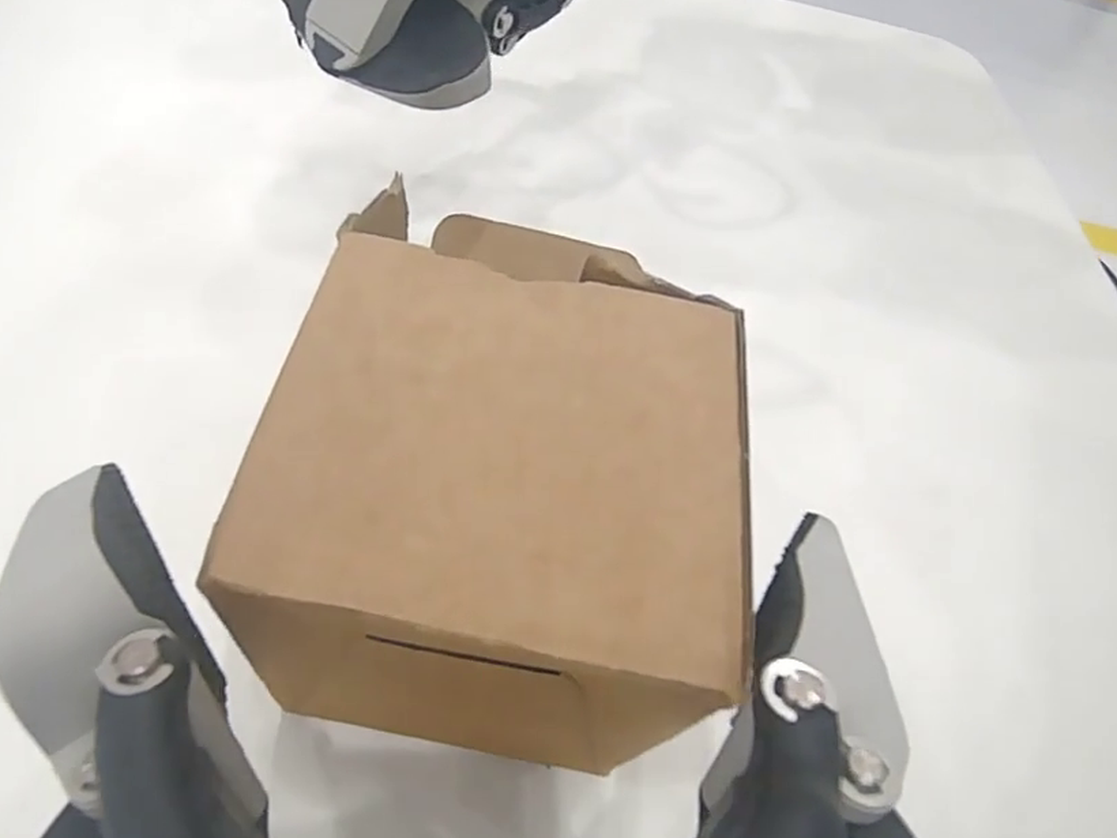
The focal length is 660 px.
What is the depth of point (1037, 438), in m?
0.227
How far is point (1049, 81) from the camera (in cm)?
171.8
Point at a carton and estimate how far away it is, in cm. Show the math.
Position in the image: (491, 477)
Opposite edges: (260, 419), (751, 576)
Size in the image = √((751 − 260)² + (576 − 419)²) = 515 px
Physical size ≈ 8.0 cm
Distance from the camera = focal length × physical size / size in the image = 660 × 8.0 / 515 = 10.3 cm
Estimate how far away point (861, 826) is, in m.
0.079
